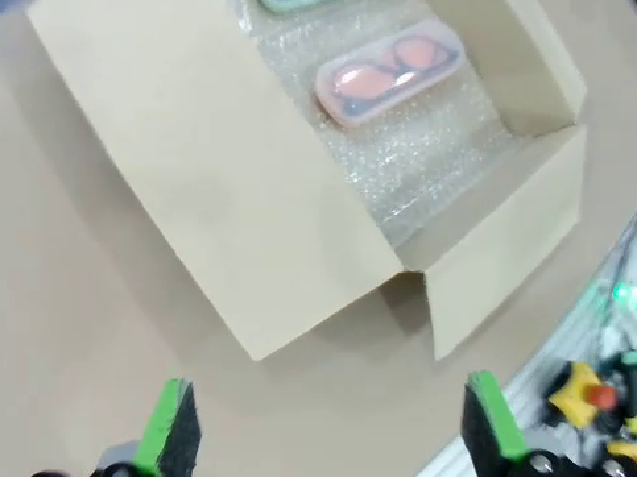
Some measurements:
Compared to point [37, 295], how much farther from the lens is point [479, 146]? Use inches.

5.2 in.

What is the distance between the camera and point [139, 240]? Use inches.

14.6 in.

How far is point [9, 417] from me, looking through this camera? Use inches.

12.6 in.

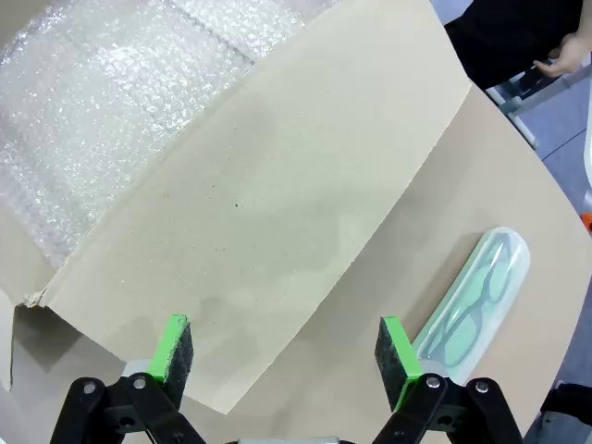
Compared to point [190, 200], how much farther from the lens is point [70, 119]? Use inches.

2.3 in.

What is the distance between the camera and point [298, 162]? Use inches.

7.0 in.

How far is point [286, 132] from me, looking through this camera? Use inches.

6.6 in.

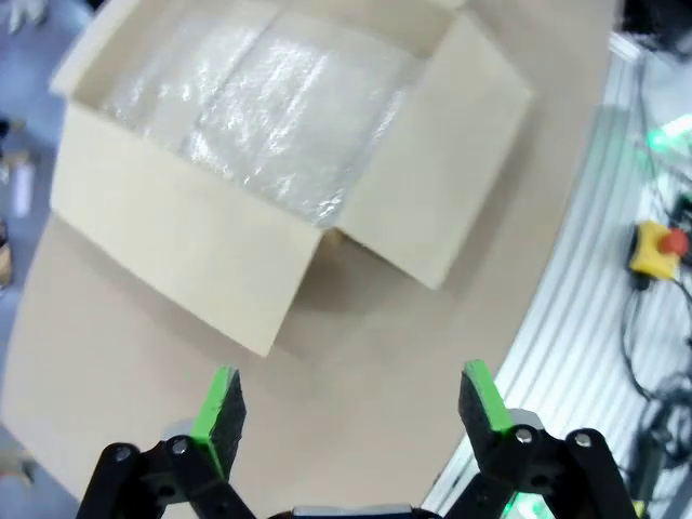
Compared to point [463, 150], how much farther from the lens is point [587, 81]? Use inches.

2.7 in.

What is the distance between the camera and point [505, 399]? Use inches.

20.1 in.

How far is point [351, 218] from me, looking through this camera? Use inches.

11.6 in.

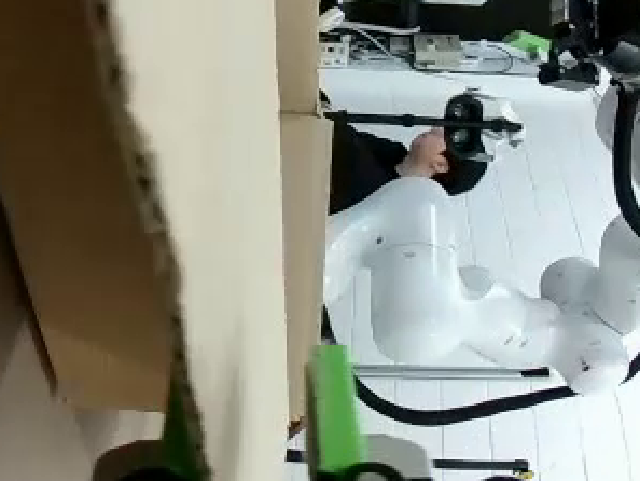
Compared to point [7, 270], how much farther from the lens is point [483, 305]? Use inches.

28.8 in.

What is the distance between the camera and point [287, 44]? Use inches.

18.7 in.

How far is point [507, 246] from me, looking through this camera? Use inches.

167.2 in.

